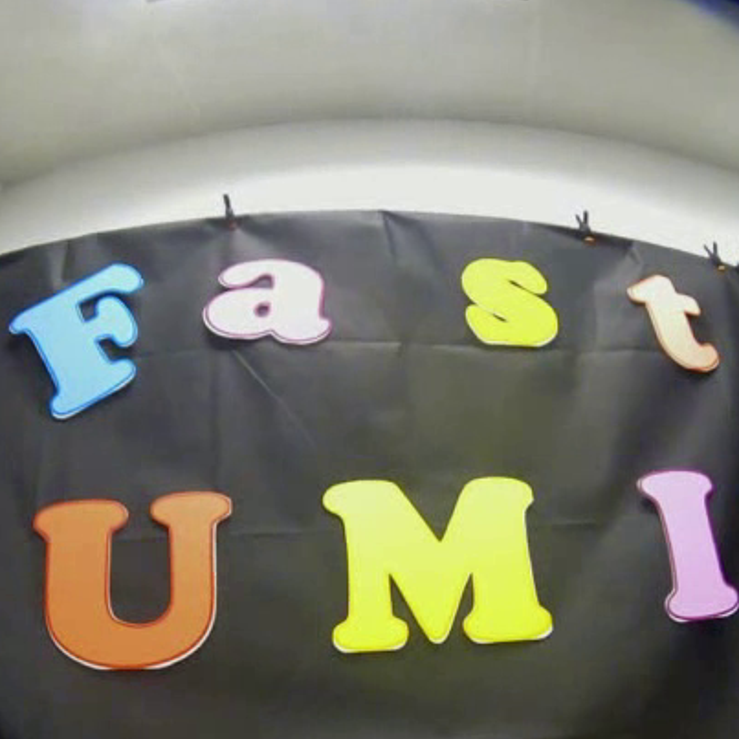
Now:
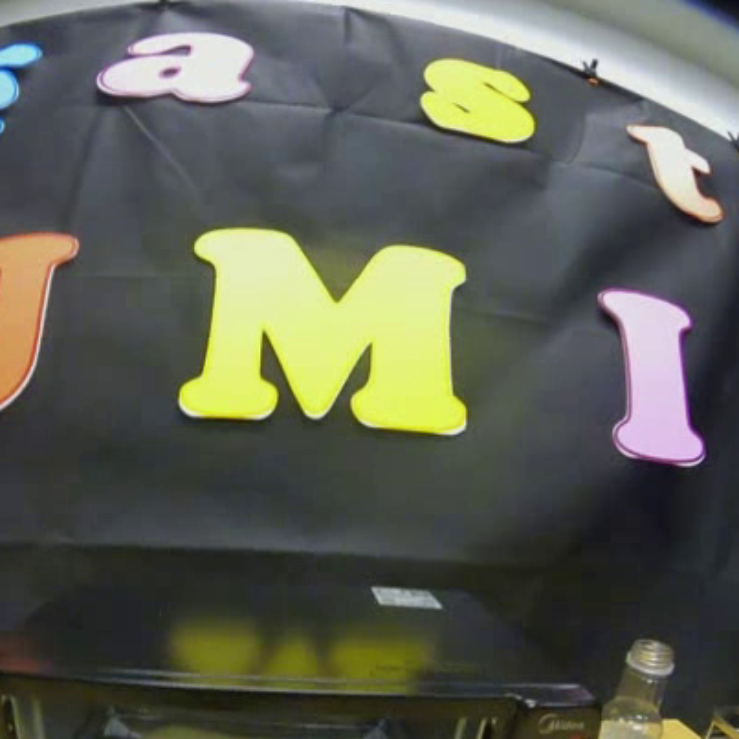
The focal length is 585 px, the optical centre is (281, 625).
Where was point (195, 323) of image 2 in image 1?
[335, 573]
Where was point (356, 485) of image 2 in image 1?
[475, 690]
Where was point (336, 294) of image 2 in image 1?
[438, 533]
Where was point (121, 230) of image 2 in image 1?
[262, 486]
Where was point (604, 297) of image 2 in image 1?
[641, 484]
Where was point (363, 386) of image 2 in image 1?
[471, 610]
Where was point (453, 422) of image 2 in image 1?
[542, 628]
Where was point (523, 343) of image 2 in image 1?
[585, 543]
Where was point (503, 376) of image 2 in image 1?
[574, 577]
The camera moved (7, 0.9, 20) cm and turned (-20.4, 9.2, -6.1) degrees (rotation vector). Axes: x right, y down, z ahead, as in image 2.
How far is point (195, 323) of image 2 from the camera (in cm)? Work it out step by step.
Same point in image 1: (335, 573)
Lens distortion: too large to triangulate
Estimated depth ≈ 57.5 cm
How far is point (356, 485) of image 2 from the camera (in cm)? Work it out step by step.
Same point in image 1: (475, 690)
Lens distortion: too large to triangulate
Estimated depth ≈ 64.0 cm
